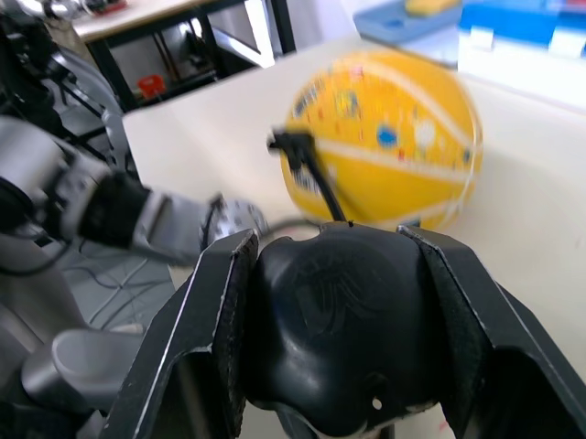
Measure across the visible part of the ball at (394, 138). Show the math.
True size ≈ 15.4 cm
Edges: (341, 59), (451, 220)
Size in the image = √((451 − 341)² + (220 − 59)²) = 195 px
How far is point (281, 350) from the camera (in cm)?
6.7
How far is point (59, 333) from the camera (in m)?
0.441
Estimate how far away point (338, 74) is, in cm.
27.4
